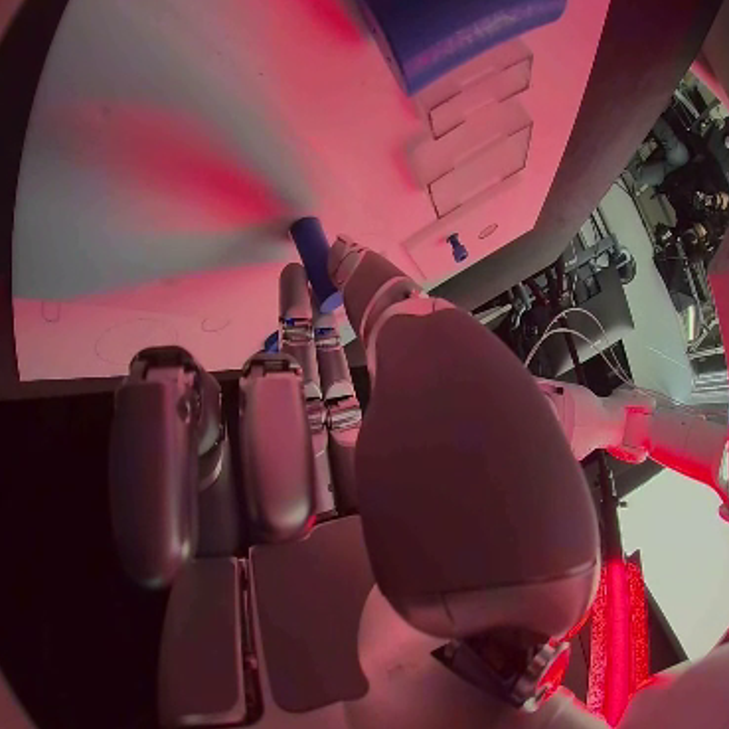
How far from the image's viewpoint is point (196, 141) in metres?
0.075

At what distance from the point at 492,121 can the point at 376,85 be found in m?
0.060

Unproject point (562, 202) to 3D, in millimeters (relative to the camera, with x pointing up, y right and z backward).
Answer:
(172, 258, -265)

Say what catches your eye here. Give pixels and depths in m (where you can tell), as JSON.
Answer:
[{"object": "peg", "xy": [317, 261], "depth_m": 0.128}, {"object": "thick cylinder", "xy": [465, 0]}]

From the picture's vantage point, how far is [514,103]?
91mm

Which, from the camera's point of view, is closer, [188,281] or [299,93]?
[299,93]

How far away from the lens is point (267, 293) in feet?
0.636

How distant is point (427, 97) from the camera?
9.1cm

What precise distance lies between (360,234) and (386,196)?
3.2 centimetres

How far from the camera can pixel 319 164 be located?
0.368ft

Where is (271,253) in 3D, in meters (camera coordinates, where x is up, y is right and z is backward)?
(0.055, -0.058, -0.156)

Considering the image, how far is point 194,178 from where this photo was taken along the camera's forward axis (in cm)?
8.8

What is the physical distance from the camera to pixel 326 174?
11.9 centimetres

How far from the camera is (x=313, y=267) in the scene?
5.09 inches

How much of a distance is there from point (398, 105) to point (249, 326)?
18.8 cm

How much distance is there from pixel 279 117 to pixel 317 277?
6.3 centimetres

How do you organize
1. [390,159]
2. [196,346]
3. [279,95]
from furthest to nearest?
[196,346]
[390,159]
[279,95]

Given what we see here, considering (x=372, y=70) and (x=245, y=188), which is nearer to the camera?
(x=372, y=70)
